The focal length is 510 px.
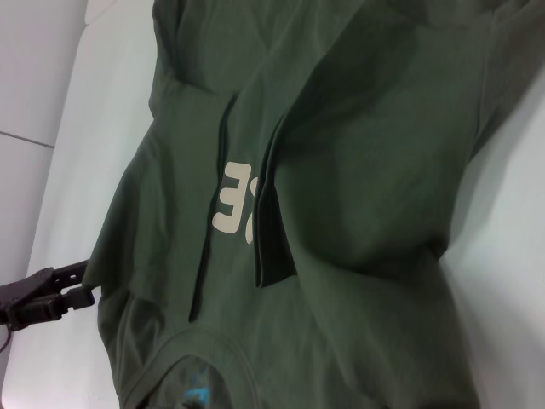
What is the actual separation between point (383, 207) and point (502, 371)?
0.086 meters

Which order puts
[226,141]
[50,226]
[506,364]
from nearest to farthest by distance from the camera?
[506,364], [226,141], [50,226]

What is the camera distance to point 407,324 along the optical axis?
22.9 cm

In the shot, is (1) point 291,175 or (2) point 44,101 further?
(2) point 44,101

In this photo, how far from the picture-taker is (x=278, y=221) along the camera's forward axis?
0.972ft

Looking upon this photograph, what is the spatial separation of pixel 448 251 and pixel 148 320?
0.281 meters

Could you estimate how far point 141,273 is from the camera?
1.463 ft

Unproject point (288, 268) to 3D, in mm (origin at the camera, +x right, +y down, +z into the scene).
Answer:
(7, 37, 312)

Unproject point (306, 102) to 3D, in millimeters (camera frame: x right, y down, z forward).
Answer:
(16, -58, 285)

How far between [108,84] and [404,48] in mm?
504

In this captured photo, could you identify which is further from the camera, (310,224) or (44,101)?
(44,101)

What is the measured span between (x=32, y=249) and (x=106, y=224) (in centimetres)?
39.2

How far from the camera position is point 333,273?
0.802 ft

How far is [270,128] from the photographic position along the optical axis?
0.367m

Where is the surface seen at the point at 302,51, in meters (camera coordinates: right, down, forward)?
(0.017, -0.107, 0.355)

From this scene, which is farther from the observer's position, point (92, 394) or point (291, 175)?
point (92, 394)

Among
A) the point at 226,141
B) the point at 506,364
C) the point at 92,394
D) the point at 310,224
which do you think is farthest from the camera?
the point at 92,394

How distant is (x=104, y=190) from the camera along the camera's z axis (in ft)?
2.017

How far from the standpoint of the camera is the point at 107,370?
1.638 ft

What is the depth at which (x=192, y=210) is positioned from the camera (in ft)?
1.374

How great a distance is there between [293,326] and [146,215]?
208 mm

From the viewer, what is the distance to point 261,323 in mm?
323

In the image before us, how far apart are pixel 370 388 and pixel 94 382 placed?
1.248ft
